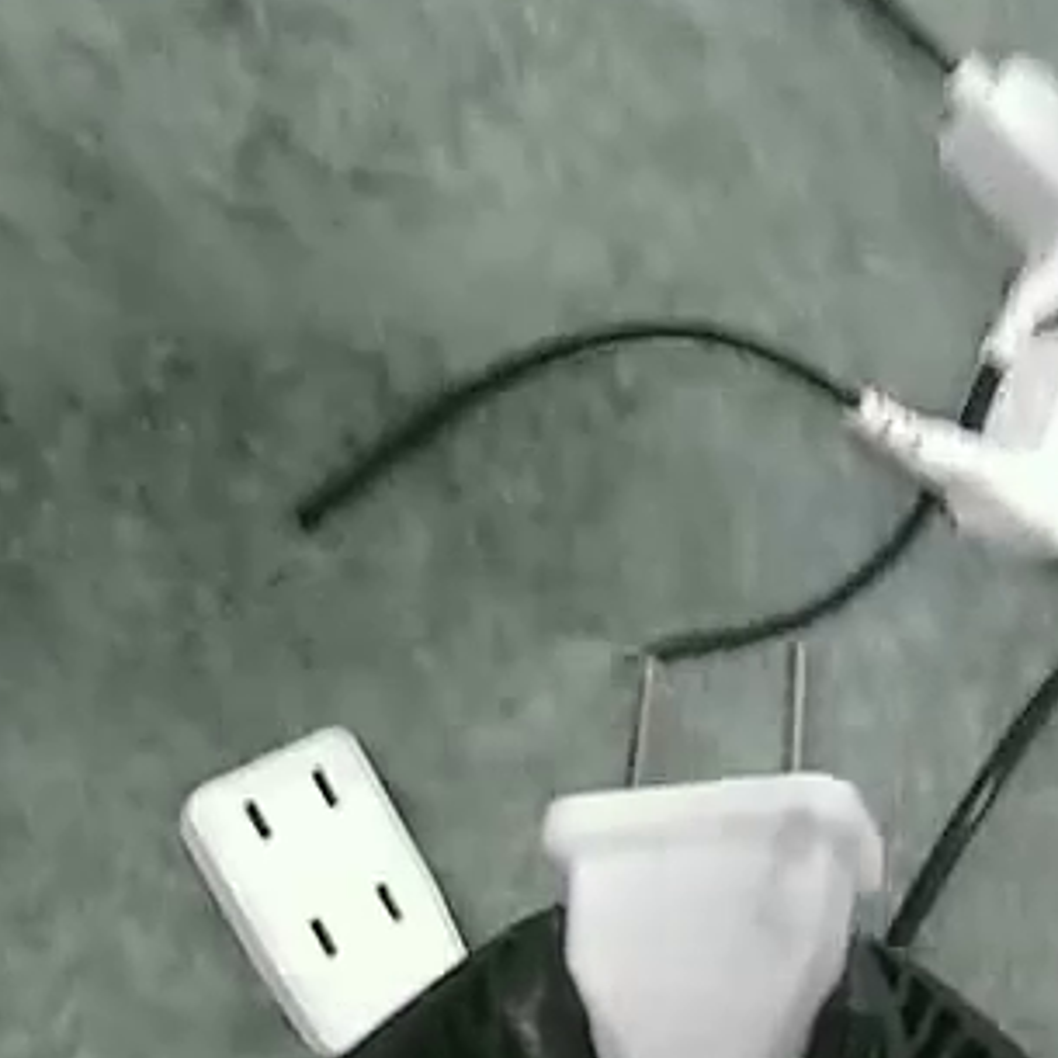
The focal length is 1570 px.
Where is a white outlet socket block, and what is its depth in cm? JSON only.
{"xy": [324, 886], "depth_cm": 26.1}
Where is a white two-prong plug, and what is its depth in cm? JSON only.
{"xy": [709, 886], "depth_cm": 12.6}
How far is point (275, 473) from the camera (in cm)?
29.4
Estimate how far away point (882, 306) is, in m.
0.363
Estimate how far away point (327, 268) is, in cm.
30.6
